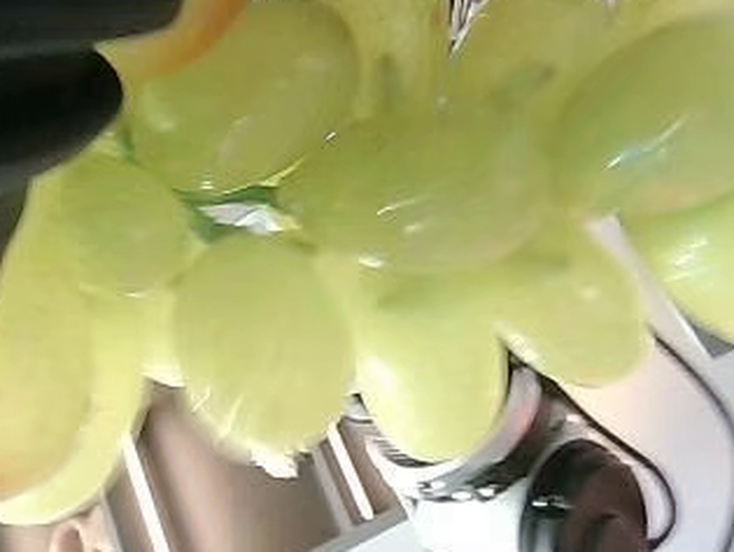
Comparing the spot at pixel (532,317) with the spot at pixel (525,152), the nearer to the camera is the spot at pixel (525,152).
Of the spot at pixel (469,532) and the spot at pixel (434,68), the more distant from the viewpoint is the spot at pixel (469,532).
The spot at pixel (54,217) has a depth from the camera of 100 mm.
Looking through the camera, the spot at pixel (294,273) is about 107 mm away.
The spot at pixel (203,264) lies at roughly 105 mm from the camera.
